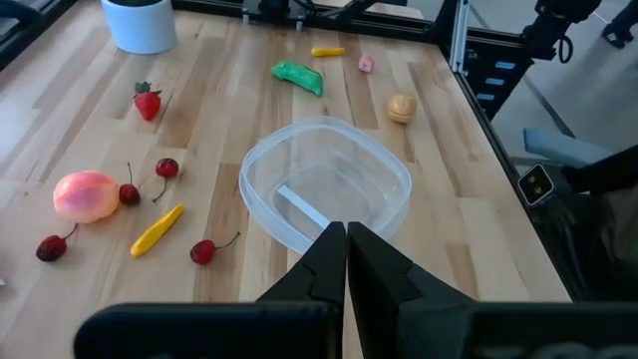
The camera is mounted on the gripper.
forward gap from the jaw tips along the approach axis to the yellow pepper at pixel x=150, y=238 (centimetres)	19
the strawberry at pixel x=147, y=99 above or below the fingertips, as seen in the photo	above
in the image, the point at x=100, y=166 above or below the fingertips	above
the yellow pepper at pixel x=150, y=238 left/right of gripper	left
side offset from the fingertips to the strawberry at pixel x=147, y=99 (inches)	9 left
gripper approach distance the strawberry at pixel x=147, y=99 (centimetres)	34
